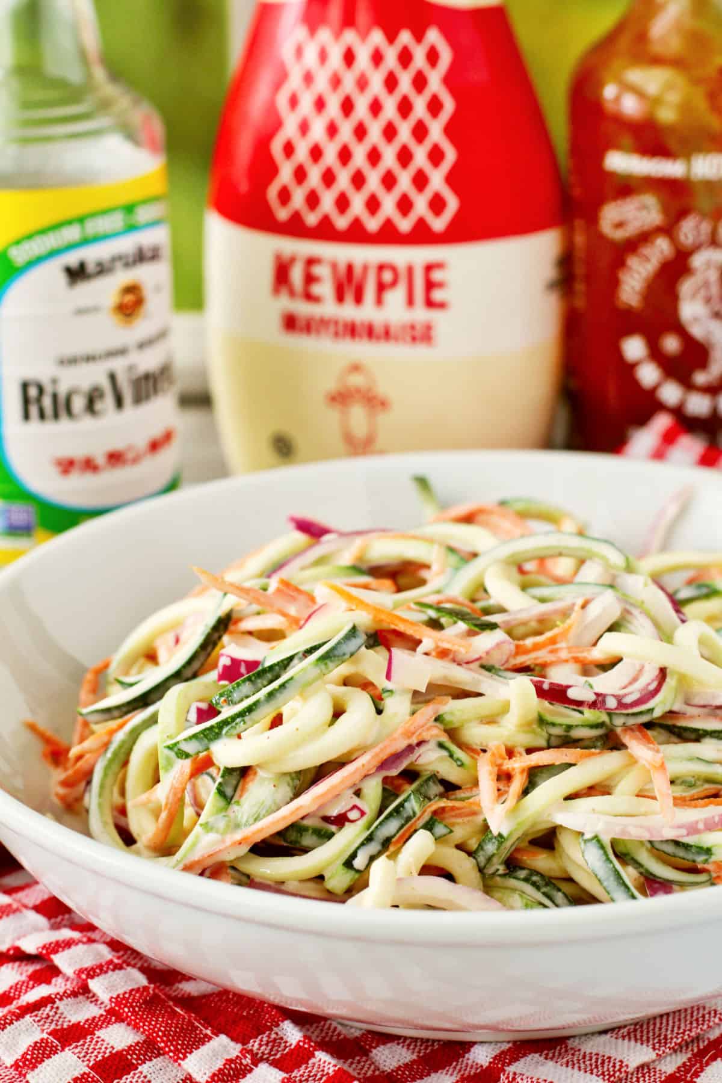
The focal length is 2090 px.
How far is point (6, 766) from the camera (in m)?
0.43
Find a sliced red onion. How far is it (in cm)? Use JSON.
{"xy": [597, 697], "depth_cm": 39.7}
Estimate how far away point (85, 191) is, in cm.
49.9
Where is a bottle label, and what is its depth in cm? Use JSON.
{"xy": [381, 345], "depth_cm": 54.8}
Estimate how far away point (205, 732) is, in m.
0.40
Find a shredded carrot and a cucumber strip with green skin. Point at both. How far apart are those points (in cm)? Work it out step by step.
Shredded carrot: pixel (330, 785), depth ≈ 38.6 cm
Cucumber strip with green skin: pixel (269, 695), depth ≈ 39.5 cm
Difference in the image plane ≈ 2.0 cm
Depth difference = 39.5 - 38.6 = 0.9 cm
Distance = sqrt(difference in the image plane^2 + depth difference^2) = sqrt(2.0^2 + 0.9^2) = 2.2 cm
